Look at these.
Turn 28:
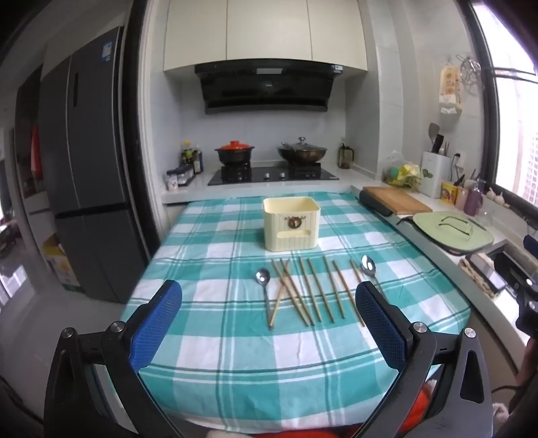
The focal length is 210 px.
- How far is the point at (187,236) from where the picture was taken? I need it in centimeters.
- 69.0 centimetres
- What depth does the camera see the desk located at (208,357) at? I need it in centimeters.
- 29.6 centimetres
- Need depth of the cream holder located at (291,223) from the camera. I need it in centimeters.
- 56.4 centimetres
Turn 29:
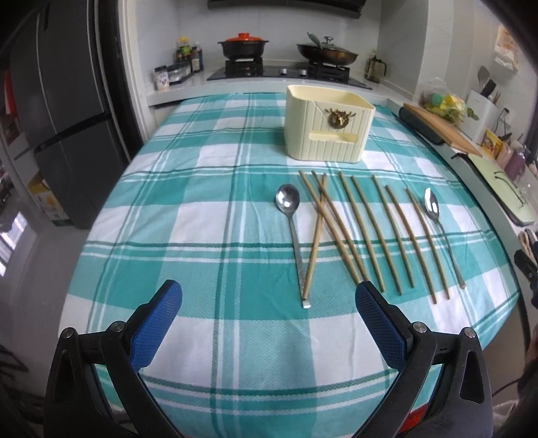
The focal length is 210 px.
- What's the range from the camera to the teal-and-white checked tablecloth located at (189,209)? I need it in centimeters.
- 29.5 centimetres
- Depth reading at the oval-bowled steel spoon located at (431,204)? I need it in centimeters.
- 29.2 centimetres
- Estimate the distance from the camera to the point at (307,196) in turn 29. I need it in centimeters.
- 31.7 centimetres
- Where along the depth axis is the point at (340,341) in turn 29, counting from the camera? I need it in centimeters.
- 17.8 centimetres
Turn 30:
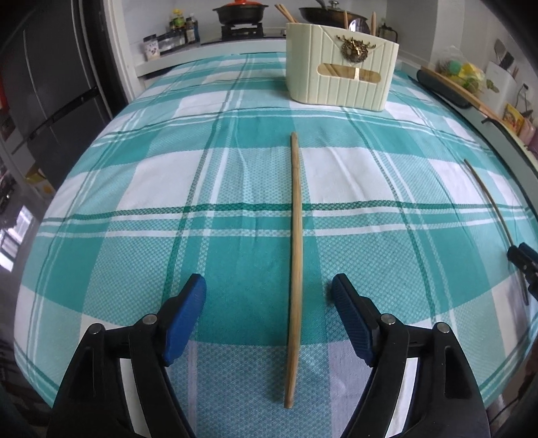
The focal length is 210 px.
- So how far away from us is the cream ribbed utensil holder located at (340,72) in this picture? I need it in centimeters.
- 21.4 centimetres
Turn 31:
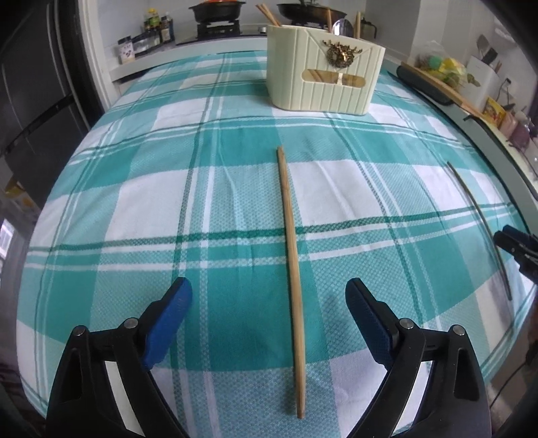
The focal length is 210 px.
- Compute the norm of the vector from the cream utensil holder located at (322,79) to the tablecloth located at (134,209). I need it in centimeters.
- 27.0 centimetres
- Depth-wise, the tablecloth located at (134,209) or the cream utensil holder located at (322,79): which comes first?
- The tablecloth
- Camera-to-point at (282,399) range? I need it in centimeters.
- 8.9 centimetres
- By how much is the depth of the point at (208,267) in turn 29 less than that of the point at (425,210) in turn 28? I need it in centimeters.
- 42.3 centimetres
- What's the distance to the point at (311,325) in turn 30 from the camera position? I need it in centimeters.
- 10.2 centimetres
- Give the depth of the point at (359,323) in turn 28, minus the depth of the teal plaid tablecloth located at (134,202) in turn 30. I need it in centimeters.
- 19.1 centimetres
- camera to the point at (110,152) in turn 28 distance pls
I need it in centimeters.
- 78.7 centimetres
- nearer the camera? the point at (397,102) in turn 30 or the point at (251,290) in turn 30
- The point at (251,290) in turn 30
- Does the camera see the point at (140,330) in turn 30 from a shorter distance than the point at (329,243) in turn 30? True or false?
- True
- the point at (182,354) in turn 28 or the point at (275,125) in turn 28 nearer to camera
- The point at (182,354) in turn 28
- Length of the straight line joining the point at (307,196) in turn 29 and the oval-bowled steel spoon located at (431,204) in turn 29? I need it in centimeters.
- 23.8 centimetres
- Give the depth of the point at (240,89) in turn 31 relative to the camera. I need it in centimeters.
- 30.5 centimetres
